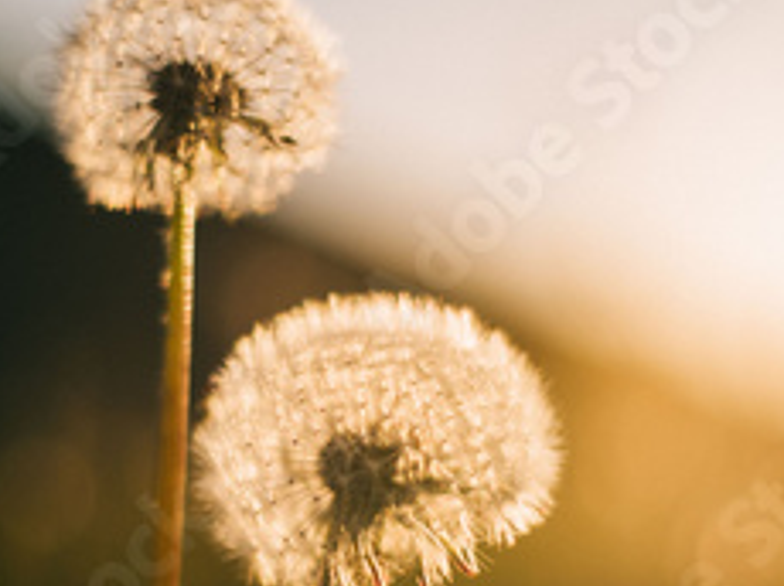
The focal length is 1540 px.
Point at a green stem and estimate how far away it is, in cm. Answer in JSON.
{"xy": [172, 577], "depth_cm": 19.3}
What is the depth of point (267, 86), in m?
0.207
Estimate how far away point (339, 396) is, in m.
0.209
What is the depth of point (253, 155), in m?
0.207
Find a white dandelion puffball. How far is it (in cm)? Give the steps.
Location: (373, 448)
Endpoints: (199, 488), (550, 410)
Apparent span = √((550 − 199)² + (488 − 410)²) = 360 px
True span ≈ 4.9 cm
Distance from the camera = focal length × true span ÷ apparent span = 1540 × 4.9 ÷ 360 = 21.0 cm
